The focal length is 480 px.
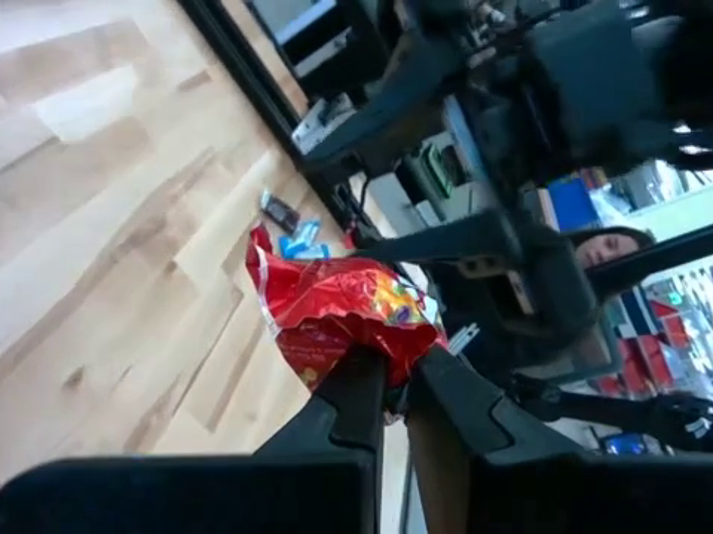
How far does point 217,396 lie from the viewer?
0.458 m

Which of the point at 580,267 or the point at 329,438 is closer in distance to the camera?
the point at 329,438

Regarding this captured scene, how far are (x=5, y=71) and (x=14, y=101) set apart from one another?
27 mm

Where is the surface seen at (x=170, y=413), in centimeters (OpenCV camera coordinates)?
(-16.0, 12.5, 40.8)

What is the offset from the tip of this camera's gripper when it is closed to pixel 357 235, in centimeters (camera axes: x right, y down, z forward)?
(-0.8, -7.3, 69.3)

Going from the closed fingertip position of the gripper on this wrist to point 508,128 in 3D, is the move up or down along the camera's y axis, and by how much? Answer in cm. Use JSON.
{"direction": "up", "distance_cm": 8.3}

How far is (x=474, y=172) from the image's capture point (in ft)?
0.745

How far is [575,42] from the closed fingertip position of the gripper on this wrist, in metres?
0.145

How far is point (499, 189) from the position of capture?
223 millimetres

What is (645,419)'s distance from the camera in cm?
77.0

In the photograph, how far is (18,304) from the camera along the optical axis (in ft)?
1.105

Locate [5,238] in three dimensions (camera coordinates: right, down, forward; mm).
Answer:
(-257, -21, 345)

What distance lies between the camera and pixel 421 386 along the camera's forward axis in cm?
8.2

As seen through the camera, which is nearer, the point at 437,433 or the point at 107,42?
the point at 437,433

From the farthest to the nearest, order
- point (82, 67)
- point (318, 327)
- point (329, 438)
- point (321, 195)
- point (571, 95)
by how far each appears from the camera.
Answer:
point (321, 195), point (82, 67), point (571, 95), point (318, 327), point (329, 438)

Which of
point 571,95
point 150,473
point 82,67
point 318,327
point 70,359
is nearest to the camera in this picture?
point 150,473

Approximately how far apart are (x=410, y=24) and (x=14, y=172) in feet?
1.072

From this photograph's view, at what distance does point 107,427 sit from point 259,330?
206 millimetres

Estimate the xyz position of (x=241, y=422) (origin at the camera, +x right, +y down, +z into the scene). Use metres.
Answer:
(-0.113, 0.153, 0.469)

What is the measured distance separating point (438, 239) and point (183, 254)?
34.0 centimetres

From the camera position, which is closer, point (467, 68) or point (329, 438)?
point (329, 438)

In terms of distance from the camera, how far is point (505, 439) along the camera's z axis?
0.062m

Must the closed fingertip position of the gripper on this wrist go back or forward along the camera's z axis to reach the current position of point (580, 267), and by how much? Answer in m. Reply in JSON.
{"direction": "forward", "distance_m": 0.108}

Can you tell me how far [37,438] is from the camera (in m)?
0.316

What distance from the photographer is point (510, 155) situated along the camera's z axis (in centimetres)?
22.0

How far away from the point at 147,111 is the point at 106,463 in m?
0.555

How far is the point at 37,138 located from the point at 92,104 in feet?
0.258
